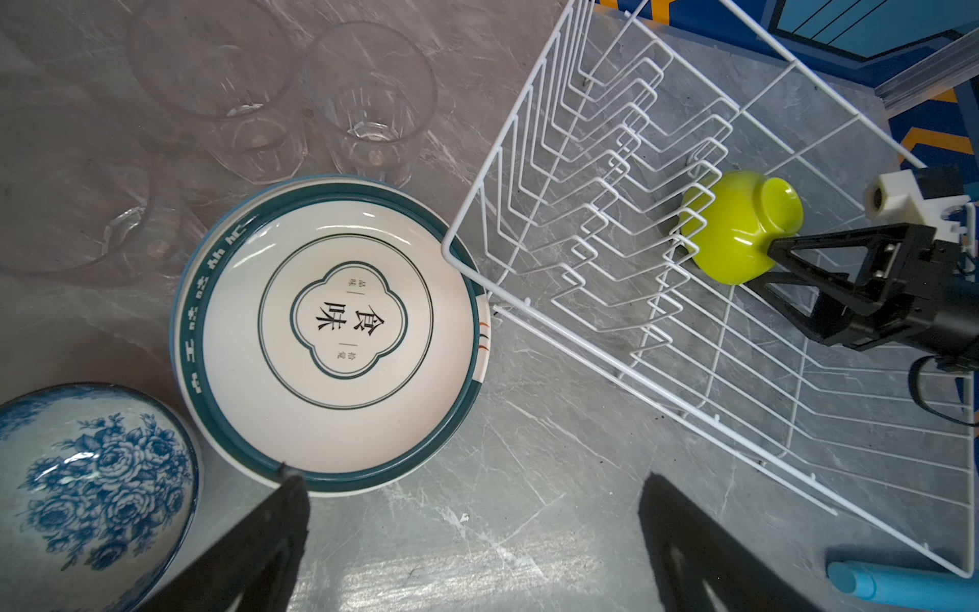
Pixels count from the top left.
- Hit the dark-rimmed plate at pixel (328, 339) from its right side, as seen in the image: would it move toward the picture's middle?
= no
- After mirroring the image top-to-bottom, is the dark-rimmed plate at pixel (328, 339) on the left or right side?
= left
